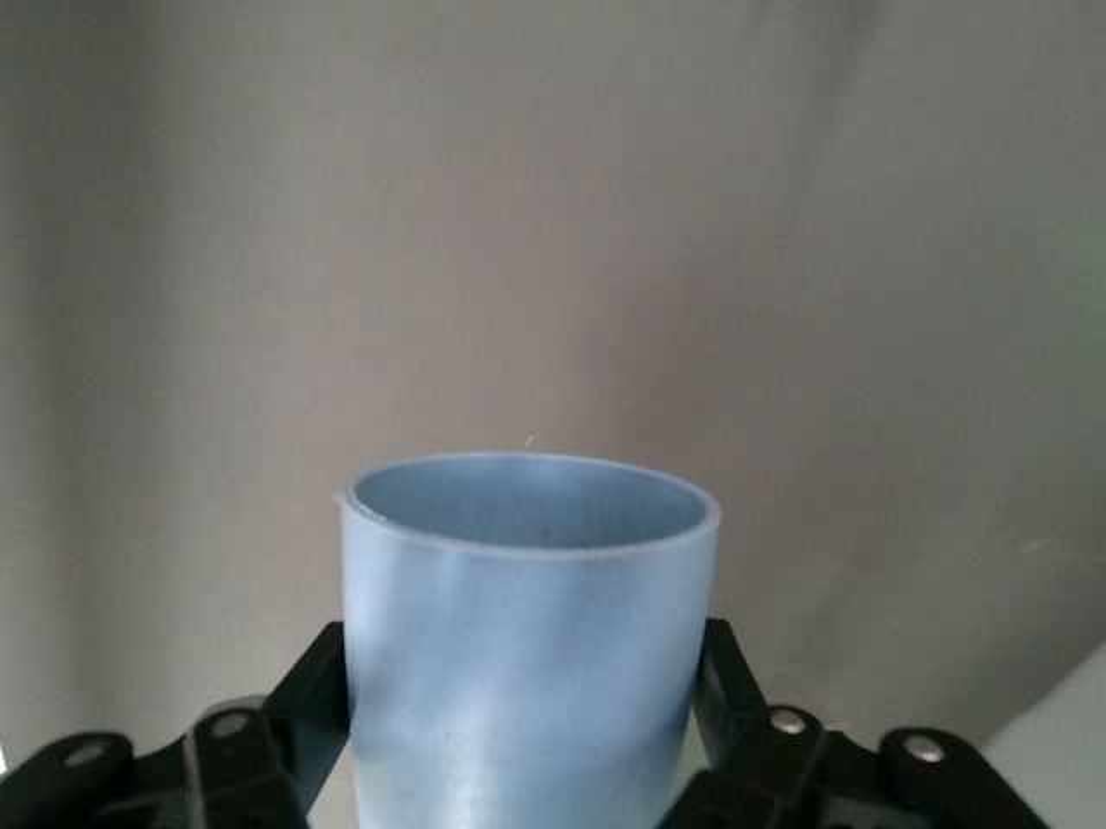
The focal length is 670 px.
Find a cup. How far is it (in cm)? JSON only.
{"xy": [527, 591], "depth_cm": 10.3}
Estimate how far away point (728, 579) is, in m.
0.685
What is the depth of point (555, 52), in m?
0.422
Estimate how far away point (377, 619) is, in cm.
11.8
